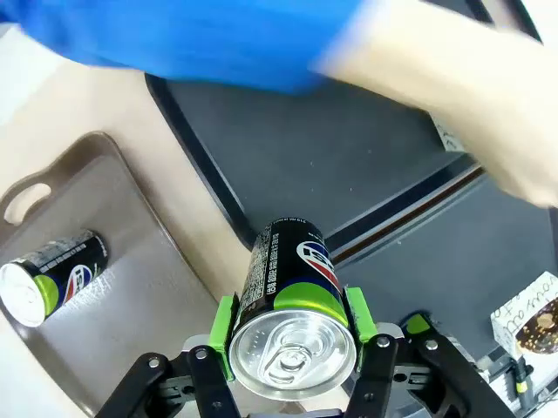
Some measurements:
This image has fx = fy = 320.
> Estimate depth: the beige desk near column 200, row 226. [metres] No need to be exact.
0.28 m or so.
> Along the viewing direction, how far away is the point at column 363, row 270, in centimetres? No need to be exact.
30 cm from the camera.
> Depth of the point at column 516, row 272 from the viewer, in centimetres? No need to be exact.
That's 30 cm.
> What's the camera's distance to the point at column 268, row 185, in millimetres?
The point at column 268, row 185 sits about 277 mm away.
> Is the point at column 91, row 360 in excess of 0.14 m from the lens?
Yes.
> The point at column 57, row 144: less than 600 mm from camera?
Yes.
